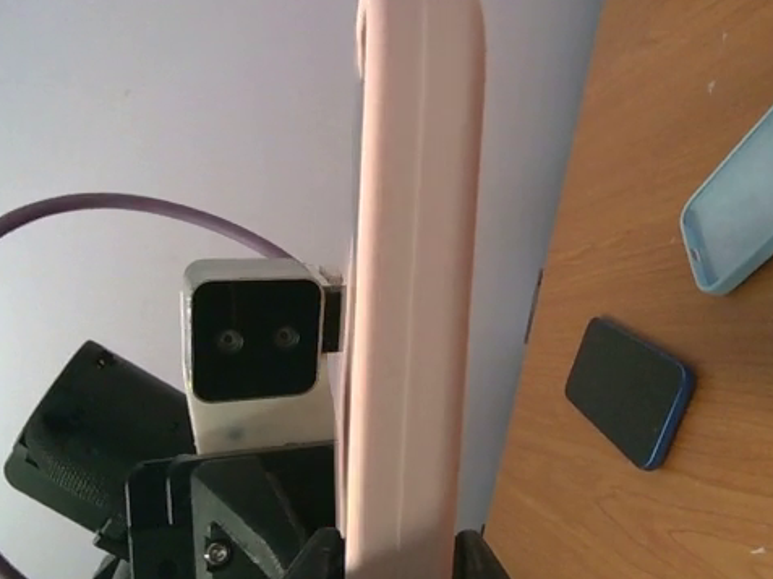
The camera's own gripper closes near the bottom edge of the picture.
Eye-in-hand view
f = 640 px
<question>The gripper must shift which way to line up with the phone @ (631, 390), left or right? Answer in a sentence.</question>
<answer>To grasp the phone @ (631, 390), the jaws have to slide right.</answer>
<question>How far is the phone @ (631, 390) beyond where the jaws currently end, along the gripper axis? Answer in cm. Answer in a sentence.</question>
<answer>Ignoring sideways offset, the phone @ (631, 390) is ahead of the fingertips along the tool axis by 29.3 cm.</answer>
